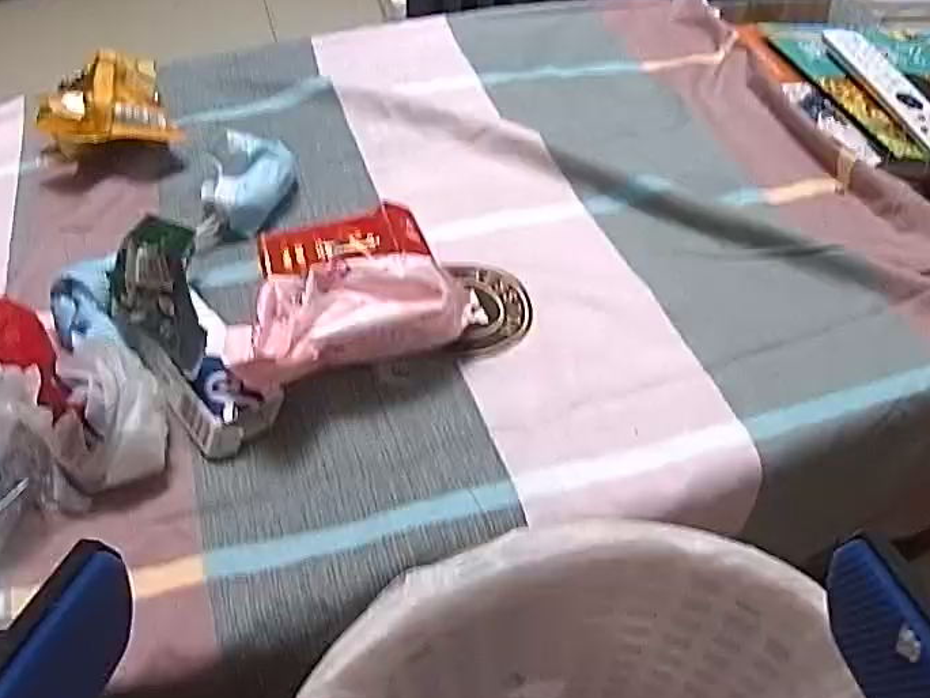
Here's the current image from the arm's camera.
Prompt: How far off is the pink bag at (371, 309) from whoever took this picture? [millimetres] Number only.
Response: 422

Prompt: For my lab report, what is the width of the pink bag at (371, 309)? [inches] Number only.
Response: 2.1

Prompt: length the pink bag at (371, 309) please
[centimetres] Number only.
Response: 12.8

